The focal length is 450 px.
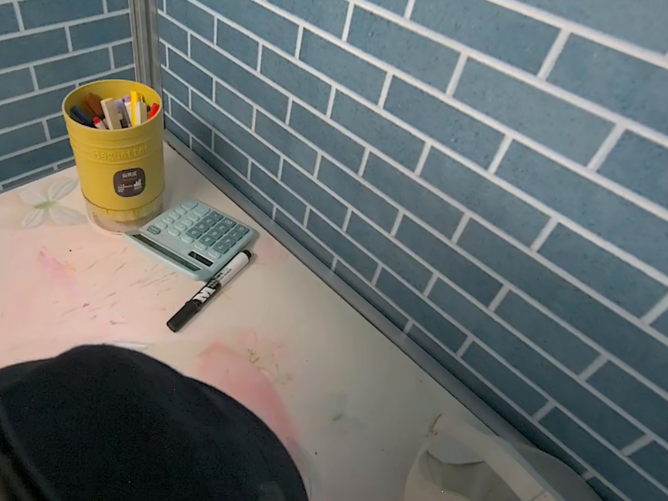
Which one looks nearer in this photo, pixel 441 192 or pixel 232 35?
pixel 441 192

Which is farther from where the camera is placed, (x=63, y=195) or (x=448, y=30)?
(x=63, y=195)

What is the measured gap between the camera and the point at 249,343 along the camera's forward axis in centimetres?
52.2

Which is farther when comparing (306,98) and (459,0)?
(306,98)

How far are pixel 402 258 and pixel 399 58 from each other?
20.7 centimetres

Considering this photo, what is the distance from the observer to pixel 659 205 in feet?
1.234

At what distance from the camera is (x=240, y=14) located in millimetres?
550

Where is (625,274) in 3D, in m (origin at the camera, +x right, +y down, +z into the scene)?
(0.221, 0.017, 0.410)

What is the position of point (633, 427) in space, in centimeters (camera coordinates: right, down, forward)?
(25.7, 14.7, 46.3)

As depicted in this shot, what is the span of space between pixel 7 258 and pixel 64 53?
306mm

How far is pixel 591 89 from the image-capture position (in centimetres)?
36.9

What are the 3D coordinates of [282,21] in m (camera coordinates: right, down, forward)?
(-0.063, -0.245, 0.512)

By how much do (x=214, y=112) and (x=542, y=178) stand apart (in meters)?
0.454

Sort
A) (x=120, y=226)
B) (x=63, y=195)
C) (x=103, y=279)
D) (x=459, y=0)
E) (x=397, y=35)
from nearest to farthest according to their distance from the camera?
(x=459, y=0) < (x=397, y=35) < (x=103, y=279) < (x=120, y=226) < (x=63, y=195)

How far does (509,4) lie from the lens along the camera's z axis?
37.5cm

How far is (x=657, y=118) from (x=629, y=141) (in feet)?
0.065

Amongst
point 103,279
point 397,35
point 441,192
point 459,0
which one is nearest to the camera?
point 459,0

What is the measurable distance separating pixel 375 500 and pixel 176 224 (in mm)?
385

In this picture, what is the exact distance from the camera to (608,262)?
16.29 inches

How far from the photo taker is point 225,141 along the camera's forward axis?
2.220 feet

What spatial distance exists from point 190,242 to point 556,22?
427 mm

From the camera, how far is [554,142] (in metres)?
0.400

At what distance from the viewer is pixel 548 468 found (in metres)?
0.511
